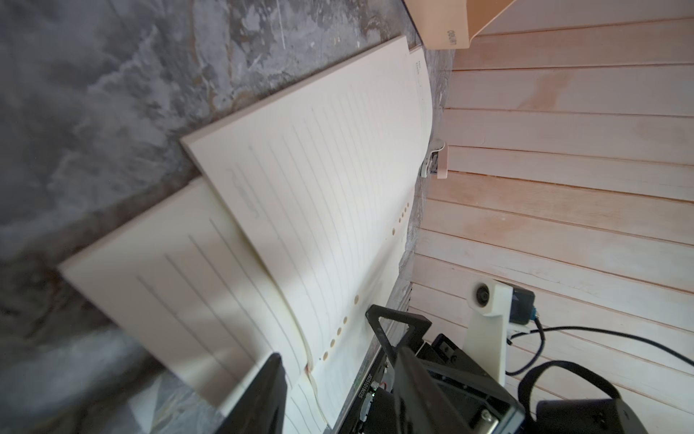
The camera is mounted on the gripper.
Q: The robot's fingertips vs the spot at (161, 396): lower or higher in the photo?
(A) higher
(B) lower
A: (A) higher
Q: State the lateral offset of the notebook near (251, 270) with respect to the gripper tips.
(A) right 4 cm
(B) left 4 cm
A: (B) left 4 cm
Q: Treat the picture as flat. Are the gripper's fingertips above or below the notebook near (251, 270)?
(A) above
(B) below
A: (B) below
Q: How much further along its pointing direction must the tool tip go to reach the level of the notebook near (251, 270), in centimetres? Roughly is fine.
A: 2 cm
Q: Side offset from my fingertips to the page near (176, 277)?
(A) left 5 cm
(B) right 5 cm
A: (A) left 5 cm
